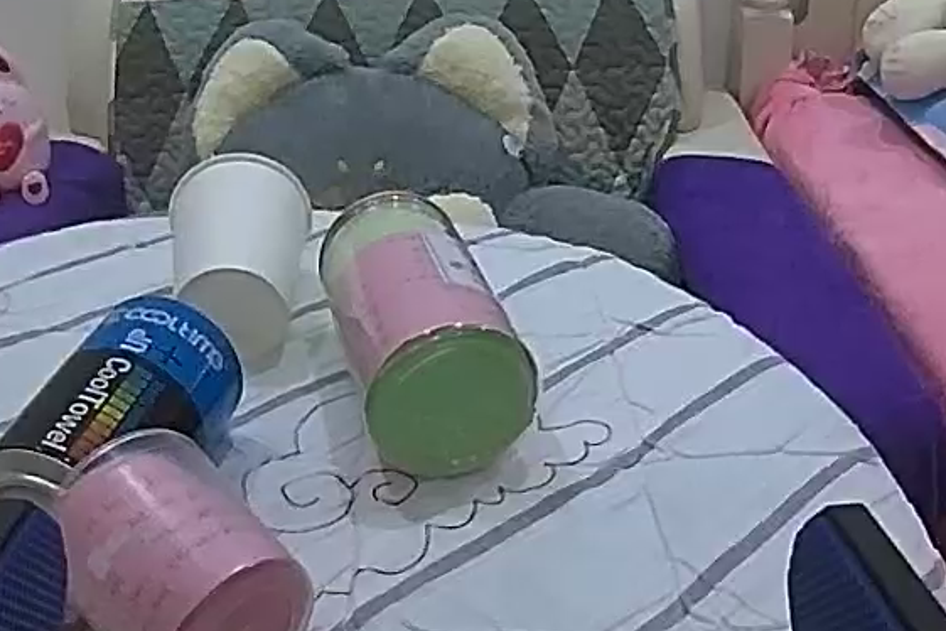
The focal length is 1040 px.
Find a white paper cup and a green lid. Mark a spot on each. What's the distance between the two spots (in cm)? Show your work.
White paper cup: at (236, 215), depth ≈ 48.0 cm
Green lid: at (452, 397), depth ≈ 37.2 cm
Gap across the image ≈ 11.9 cm
Depth gap = 48.0 - 37.2 = 10.8 cm
Straight-line distance = sqrt(gap across the image^2 + depth gap^2) = sqrt(11.9^2 + 10.8^2) = 16.1 cm
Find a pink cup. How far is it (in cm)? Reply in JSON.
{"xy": [181, 572], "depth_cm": 27.2}
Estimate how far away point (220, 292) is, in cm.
44.9
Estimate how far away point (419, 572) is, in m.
0.337
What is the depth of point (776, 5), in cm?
126.7
